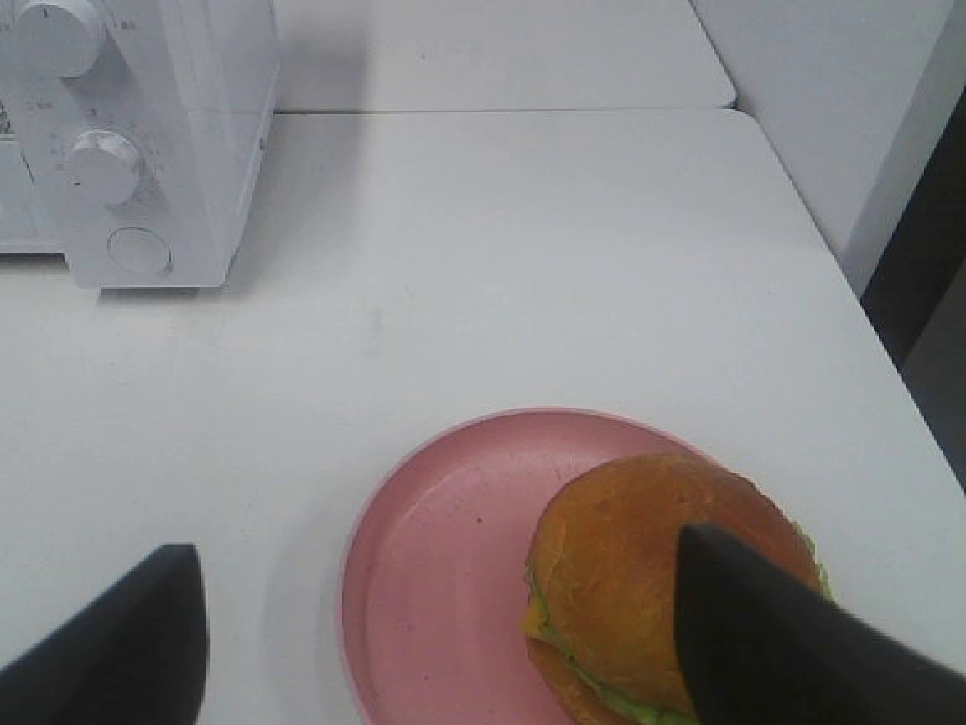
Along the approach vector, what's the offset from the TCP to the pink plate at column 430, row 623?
22.1 cm
